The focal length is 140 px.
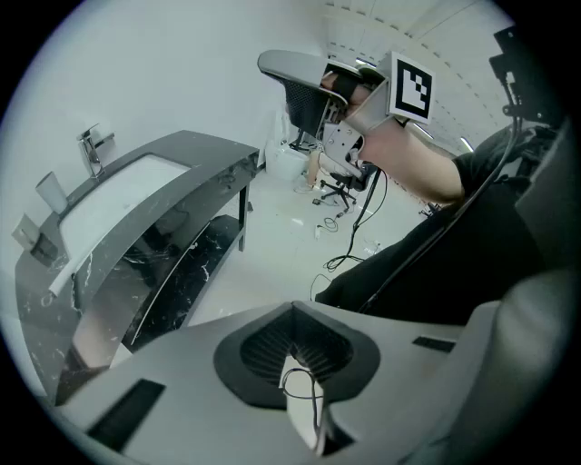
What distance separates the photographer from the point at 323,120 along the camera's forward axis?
0.13m

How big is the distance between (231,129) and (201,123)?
1.366ft

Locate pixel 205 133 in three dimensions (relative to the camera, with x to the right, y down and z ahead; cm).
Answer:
(-68.8, -80.7, 85.1)

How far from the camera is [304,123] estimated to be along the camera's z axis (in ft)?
0.48

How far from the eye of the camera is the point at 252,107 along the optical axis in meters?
1.18

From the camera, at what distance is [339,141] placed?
0.14 m

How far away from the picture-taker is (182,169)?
37.6cm

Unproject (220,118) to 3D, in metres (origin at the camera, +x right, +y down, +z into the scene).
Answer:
(-0.609, -0.987, 0.895)

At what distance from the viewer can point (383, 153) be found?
14.0 centimetres

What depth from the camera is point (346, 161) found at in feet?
0.49

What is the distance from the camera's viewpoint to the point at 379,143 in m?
0.13

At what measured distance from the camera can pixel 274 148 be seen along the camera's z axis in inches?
75.77

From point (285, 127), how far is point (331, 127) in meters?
2.44

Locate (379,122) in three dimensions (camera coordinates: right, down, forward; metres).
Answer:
(0.093, -0.118, 0.107)
